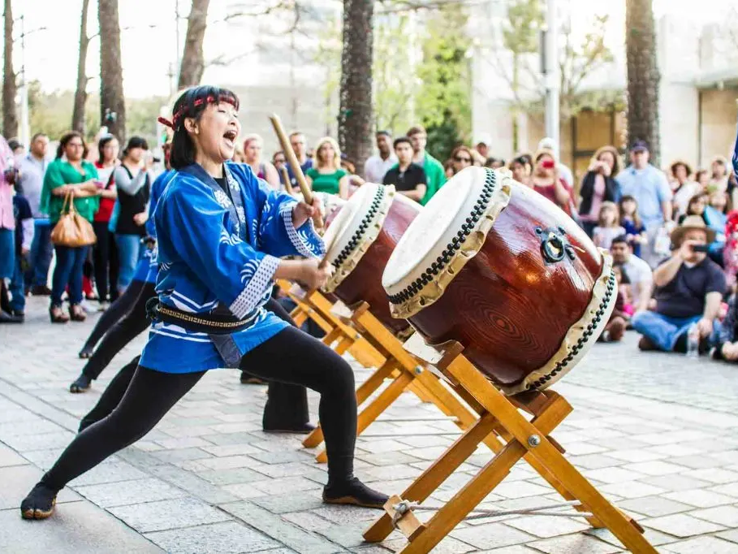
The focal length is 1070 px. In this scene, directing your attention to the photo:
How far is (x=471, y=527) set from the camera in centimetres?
399

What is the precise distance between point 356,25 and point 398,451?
761 cm

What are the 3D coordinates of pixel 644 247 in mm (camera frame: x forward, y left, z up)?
(12093, -3125, 336)

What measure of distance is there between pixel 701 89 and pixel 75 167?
2599 centimetres

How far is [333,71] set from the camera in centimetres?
4109

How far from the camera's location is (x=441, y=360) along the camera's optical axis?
137 inches

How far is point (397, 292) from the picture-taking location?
3575mm

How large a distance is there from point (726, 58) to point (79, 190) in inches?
1010

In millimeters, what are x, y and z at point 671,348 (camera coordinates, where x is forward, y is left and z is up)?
(9210, -2620, -622)

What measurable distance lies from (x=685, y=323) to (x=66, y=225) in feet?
20.1

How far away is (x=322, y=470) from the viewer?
4.87 meters

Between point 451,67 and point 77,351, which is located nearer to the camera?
point 77,351

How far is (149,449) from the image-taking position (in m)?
5.28

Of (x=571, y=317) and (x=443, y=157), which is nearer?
(x=571, y=317)

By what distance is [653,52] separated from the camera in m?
14.5

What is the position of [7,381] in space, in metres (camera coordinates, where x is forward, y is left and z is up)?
(7.28, 2.45, -0.71)

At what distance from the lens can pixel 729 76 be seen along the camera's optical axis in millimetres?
31680

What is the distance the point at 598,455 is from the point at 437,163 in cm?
641

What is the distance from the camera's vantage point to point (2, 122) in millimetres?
29394

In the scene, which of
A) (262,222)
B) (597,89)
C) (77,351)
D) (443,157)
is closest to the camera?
(262,222)

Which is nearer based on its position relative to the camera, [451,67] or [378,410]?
[378,410]

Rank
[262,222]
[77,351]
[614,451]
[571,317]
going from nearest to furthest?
1. [571,317]
2. [262,222]
3. [614,451]
4. [77,351]

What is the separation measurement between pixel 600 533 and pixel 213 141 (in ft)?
6.66
